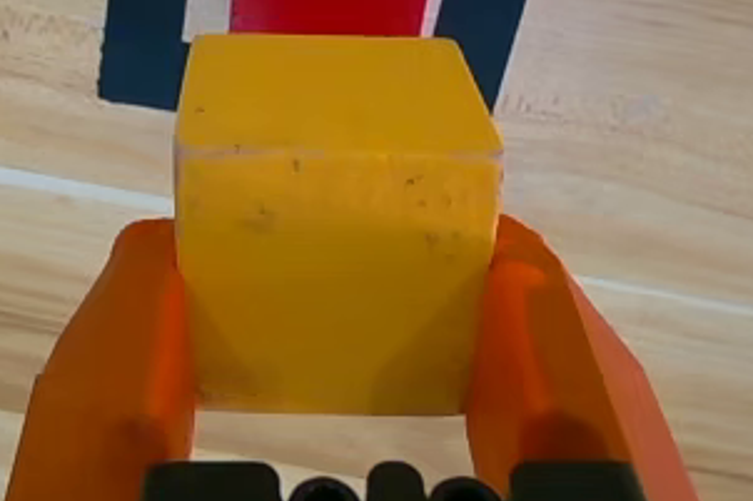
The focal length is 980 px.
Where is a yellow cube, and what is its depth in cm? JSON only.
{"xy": [337, 160], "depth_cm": 12.1}
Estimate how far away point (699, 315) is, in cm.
27.5
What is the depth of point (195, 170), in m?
0.122
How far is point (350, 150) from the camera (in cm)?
12.1
